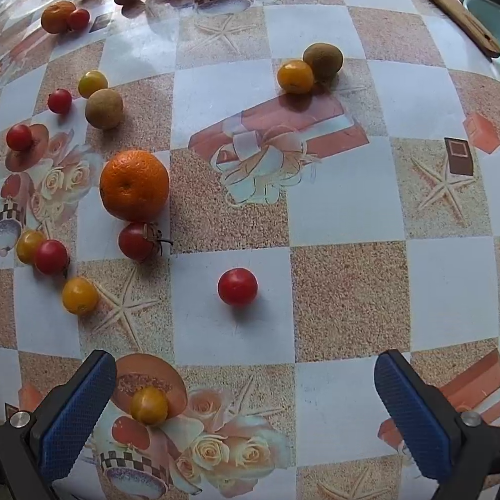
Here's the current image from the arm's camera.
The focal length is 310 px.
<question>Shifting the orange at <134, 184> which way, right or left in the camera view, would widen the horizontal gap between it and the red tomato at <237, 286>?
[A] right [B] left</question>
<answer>B</answer>
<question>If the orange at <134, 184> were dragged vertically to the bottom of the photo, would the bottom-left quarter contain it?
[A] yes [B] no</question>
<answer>A</answer>
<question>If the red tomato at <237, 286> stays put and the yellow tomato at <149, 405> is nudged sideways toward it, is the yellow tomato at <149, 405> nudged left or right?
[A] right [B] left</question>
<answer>A</answer>
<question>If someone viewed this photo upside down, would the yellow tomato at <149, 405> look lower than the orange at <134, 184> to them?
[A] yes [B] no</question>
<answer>B</answer>
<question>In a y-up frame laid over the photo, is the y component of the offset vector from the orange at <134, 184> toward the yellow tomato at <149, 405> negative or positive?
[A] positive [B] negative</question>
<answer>B</answer>
